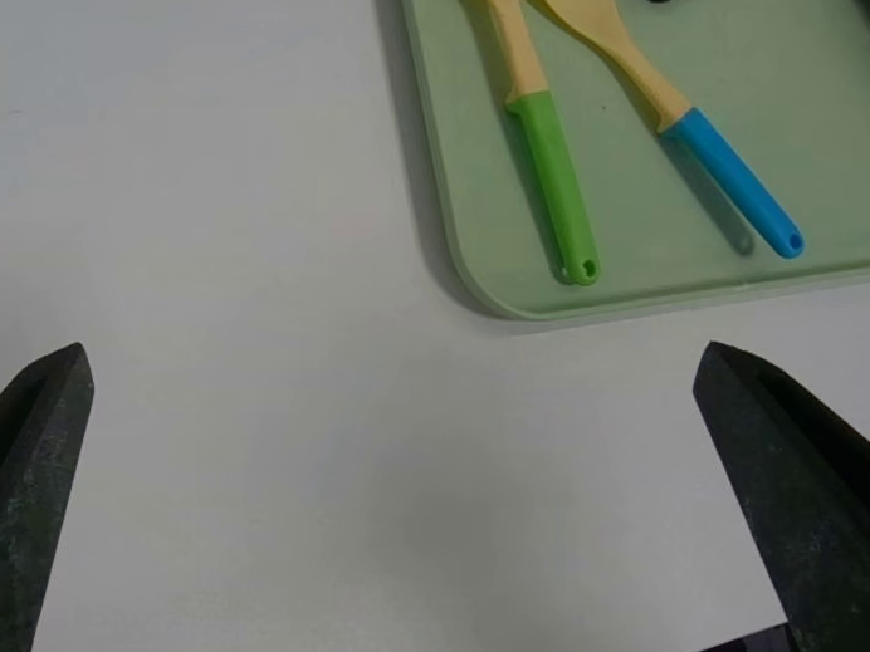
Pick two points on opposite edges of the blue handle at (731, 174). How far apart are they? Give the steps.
True span ≈ 7.7 cm
Endpoints: (679, 121), (803, 248)
Apparent span = √((803 - 679)² + (248 - 121)²) = 177 px
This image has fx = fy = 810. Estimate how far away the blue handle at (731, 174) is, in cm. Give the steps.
Distance from the camera = focal length · true span / apparent span = 810 · 7.7 / 177 = 35.2 cm
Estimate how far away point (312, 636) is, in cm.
28.3
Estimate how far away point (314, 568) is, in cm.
28.5
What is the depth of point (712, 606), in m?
0.334
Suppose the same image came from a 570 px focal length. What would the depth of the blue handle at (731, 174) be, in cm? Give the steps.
Distance from the camera = focal length · true span / apparent span = 570 · 7.7 / 177 = 24.8 cm
